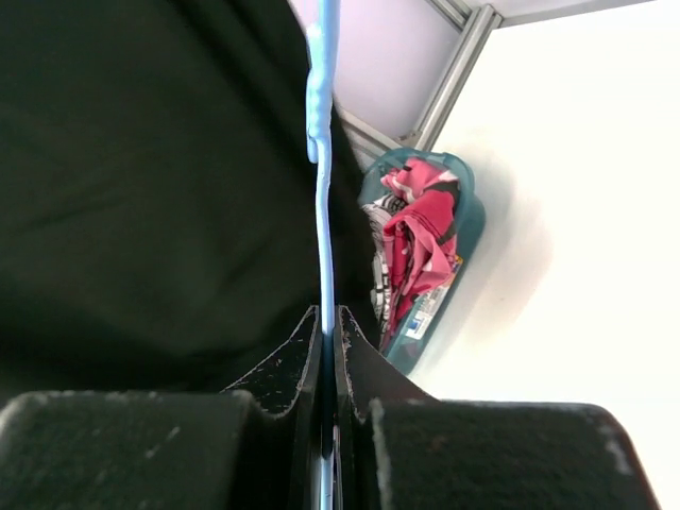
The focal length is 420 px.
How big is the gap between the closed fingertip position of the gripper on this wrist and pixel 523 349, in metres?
0.396

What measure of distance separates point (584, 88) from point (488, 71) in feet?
0.631

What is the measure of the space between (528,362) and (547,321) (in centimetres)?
5.1

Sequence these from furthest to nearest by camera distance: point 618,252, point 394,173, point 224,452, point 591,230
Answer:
point 394,173
point 591,230
point 618,252
point 224,452

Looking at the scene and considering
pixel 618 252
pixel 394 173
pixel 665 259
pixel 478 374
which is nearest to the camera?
pixel 665 259

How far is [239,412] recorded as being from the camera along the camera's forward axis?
0.108ft

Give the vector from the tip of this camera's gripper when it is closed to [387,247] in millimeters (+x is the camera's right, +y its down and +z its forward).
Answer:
(58, -33, 326)

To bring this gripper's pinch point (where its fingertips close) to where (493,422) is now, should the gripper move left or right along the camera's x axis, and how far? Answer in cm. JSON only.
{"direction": "right", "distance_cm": 1.6}

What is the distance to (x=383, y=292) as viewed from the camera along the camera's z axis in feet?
1.528

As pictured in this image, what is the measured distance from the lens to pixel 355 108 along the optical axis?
28.08 inches

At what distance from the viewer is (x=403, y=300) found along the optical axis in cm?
50.6

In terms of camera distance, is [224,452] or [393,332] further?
[393,332]

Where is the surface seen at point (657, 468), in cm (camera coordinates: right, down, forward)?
(26.6, 17.5, 34.5)

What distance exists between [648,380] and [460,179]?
297 mm

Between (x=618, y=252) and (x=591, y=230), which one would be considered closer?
(x=618, y=252)

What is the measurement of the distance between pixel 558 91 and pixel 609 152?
0.136m

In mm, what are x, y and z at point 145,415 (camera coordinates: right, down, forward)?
(-15, 12, 33)

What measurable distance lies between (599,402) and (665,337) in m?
0.083

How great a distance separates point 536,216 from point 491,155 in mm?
139

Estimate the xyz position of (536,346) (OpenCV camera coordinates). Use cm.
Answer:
(21.9, 9.8, 46.2)

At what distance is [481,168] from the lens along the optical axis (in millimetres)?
617

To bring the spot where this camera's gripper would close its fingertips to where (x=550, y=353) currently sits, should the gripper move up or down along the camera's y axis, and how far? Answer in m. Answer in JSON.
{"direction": "down", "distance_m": 0.082}

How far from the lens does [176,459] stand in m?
0.031

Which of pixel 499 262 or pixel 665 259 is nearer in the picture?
pixel 665 259

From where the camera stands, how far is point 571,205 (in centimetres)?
48.6

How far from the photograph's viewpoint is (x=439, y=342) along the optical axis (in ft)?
1.869

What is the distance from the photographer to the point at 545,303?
47.0 centimetres
